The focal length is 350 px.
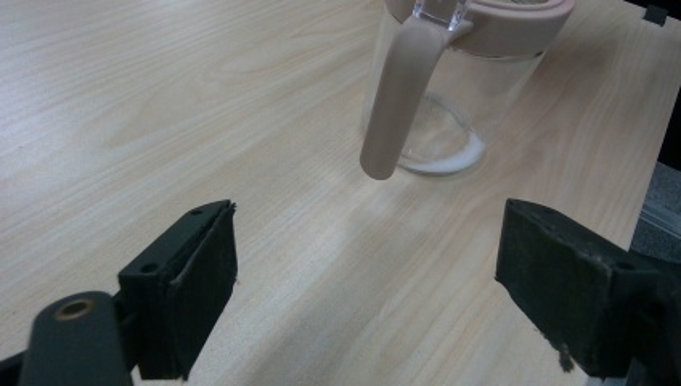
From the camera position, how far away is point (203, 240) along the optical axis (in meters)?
0.08

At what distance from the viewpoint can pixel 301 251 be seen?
161 mm

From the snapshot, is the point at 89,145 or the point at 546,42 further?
the point at 89,145

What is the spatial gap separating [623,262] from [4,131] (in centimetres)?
26.4

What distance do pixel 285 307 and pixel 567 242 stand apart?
107mm

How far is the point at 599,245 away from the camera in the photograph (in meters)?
0.07

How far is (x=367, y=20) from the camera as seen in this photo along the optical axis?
0.30 m

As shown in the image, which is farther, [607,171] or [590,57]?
[590,57]

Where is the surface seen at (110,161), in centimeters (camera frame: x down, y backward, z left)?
(-1.6, -18.0, 12.0)

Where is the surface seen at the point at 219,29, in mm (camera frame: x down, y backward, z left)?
(-126, -267, 94)

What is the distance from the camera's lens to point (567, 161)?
0.727ft

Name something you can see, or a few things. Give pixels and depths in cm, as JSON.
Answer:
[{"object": "jar", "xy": [448, 103], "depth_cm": 16.2}, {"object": "pink handle", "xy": [394, 97], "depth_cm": 13.0}]

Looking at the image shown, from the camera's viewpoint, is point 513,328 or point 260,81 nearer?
point 513,328

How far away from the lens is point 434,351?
0.14 metres

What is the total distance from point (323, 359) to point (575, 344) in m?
0.09

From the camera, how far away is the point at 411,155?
0.619 feet

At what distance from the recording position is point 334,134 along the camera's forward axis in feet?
0.69

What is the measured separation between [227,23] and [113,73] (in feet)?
0.31
